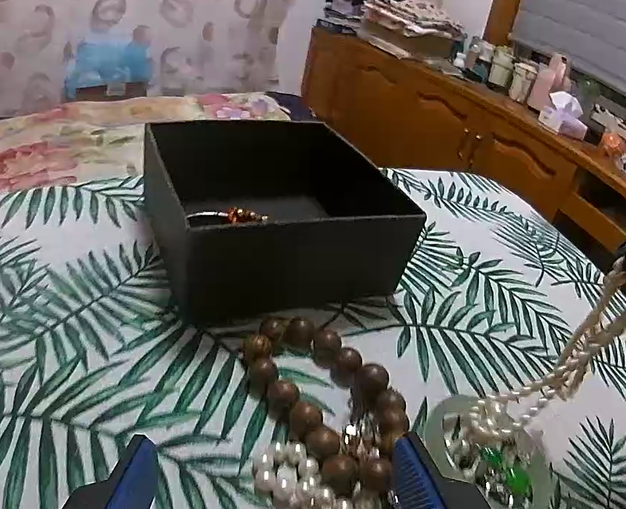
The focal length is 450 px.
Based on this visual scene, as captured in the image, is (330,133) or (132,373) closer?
(132,373)

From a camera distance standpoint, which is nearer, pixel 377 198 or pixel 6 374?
pixel 6 374

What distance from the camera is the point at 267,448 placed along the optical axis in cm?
16.3

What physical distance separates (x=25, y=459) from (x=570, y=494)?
0.249m

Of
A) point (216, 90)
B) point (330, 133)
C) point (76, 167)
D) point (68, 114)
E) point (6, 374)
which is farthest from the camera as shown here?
point (216, 90)

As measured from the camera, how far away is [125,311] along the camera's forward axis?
0.681 ft

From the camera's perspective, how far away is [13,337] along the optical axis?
17.6cm

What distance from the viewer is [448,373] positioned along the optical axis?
22.4 cm

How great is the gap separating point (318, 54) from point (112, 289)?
215.9 centimetres

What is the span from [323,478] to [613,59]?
1.826 meters

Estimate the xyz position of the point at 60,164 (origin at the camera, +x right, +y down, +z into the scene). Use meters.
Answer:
(-0.573, -0.230, 0.910)

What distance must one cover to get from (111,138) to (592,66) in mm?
1689

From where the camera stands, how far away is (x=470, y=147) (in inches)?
56.46

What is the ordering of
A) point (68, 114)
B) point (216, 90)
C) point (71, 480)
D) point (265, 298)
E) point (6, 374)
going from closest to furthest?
point (71, 480) < point (6, 374) < point (265, 298) < point (68, 114) < point (216, 90)

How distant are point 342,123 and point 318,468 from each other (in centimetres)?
200.3

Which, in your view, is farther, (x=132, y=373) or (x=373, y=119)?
(x=373, y=119)

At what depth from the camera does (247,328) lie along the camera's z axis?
21.7 centimetres

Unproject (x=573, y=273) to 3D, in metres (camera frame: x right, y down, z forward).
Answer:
(0.239, 0.009, 0.362)

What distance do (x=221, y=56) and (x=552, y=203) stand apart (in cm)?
154.8

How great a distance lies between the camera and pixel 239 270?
19.9 centimetres

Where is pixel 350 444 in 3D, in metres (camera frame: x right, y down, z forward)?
(0.016, 0.075, 0.167)

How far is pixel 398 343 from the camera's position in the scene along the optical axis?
0.766ft

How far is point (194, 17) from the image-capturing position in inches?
70.63
